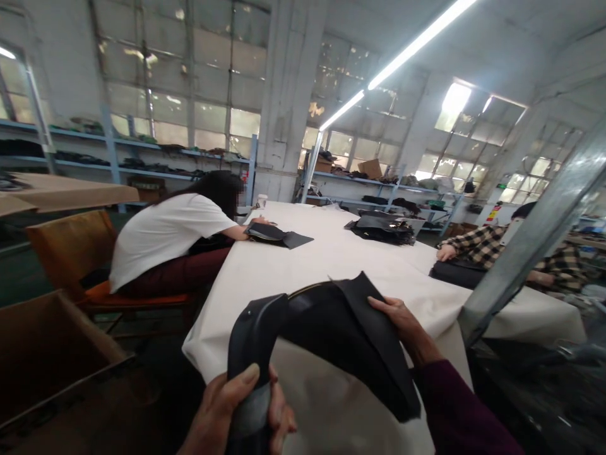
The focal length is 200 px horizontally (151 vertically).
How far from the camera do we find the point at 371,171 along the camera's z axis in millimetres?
3739

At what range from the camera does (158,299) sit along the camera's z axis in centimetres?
92.5

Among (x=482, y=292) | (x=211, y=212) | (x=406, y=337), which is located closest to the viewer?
(x=406, y=337)

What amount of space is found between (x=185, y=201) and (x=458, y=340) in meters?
1.114

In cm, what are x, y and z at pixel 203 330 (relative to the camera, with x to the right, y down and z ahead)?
(-19.8, 27.5, 40.7)

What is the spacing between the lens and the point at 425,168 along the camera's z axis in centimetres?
468.7

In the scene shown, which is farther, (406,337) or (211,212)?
(211,212)

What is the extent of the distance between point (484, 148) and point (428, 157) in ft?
5.591

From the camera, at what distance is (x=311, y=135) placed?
3710mm

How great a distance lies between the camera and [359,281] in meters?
0.410

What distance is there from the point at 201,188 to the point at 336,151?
147.28 inches

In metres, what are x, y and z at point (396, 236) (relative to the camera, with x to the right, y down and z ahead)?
(0.610, 0.079, 1.219)

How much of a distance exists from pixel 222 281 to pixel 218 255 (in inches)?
15.00

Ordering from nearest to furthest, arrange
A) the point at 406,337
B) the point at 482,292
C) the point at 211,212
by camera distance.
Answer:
the point at 406,337, the point at 482,292, the point at 211,212

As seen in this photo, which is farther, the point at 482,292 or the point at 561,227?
the point at 482,292

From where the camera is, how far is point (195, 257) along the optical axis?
90.9 cm

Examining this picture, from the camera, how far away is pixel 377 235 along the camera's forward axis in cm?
123.1

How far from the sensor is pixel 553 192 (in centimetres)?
33.8

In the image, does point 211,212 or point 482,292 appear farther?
point 211,212

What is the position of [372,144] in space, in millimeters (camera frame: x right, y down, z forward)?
(1593, -2487, 4397)

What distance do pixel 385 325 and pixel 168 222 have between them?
3.054ft

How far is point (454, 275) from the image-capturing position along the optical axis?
72.8 centimetres

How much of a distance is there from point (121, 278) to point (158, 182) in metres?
4.742
